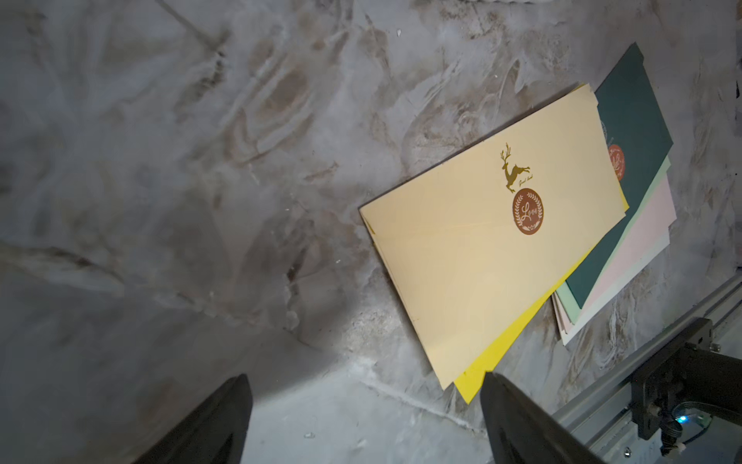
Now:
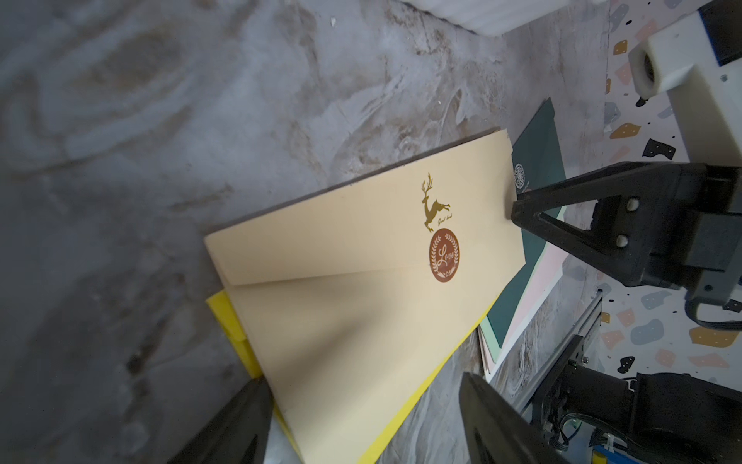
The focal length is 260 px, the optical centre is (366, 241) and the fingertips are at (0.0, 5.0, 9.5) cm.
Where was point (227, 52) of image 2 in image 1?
[331, 74]
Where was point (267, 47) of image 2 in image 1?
[354, 65]
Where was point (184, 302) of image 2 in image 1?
[314, 239]
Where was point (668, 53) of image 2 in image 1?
out of view
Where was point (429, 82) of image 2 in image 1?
[484, 60]
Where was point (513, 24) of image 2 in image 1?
out of view
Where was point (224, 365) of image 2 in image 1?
[338, 284]
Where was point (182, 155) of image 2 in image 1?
[310, 145]
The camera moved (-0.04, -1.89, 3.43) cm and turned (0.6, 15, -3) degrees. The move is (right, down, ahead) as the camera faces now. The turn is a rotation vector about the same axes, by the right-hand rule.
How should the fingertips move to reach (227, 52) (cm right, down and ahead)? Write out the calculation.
In image 1: (331, 74)
Lens distortion: small
With the camera's turn undone = (331, 74) rotated by (-0.6, -15, 3) degrees = (268, 63)
Parallax in x = 268 - 227 = 41 px
Pixels from centre = 268 - 366 = -98 px
Depth = (focal length × move right - pixels from centre × move ahead) / parallax = (260 × (-0.04) - (-98) × 3.43) / 41 = (-10.4 - (-336.14)) / 41 = 325.74 / 41 = 7.9 cm
Right of the camera ≈ -4.2 cm
Down from the camera ≈ -5.4 cm
From the fingertips = (right, down, depth) - fingertips = (-4.2, -5.4, 7.9) - (0.0, 5.0, 9.5) = (-4.2, -10.4, -1.6) cm
Between the fingers? no
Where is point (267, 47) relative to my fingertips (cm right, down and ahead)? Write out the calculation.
In image 1: (354, 65)
Lens distortion: small
With the camera's turn undone = (354, 65) rotated by (-0.6, -15, 3) degrees = (293, 59)
Parallax in x = 293 - 267 = 26 px
Pixels from centre = 293 - 366 = -73 px
Depth = (focal length × move right - pixels from centre × move ahead) / parallax = (260 × (-0.04) - (-73) × 3.43) / 26 = (-10.4 - (-250.39)) / 26 = 239.99 / 26 = 9.2 cm
Right of the camera ≈ -3.5 cm
Down from the camera ≈ -6.4 cm
From the fingertips = (right, down, depth) - fingertips = (-3.5, -6.4, 9.2) - (0.0, 5.0, 9.5) = (-3.5, -11.4, -0.3) cm
Between the fingers? no
